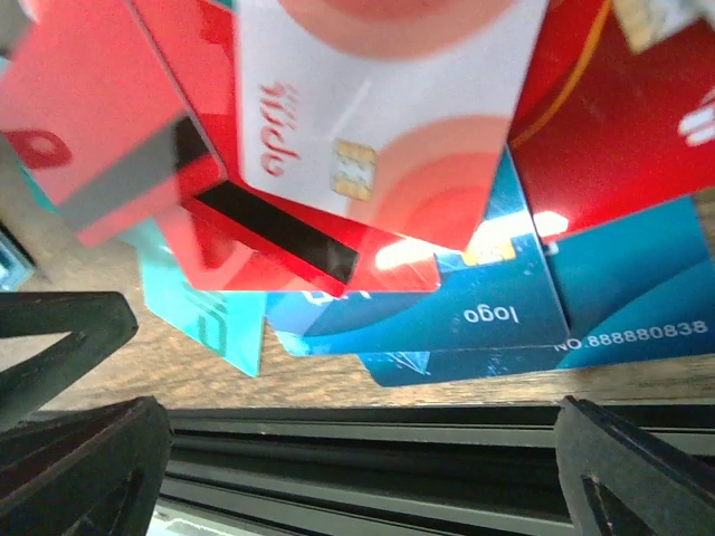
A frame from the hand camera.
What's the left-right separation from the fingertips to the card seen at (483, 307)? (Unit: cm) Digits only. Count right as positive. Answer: 2.7
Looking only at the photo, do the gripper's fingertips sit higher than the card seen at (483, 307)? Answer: no
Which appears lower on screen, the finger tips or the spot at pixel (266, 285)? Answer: the finger tips
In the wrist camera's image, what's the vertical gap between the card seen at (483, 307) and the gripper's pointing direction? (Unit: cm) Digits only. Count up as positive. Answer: 2.2
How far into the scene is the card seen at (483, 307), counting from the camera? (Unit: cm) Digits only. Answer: 9.7
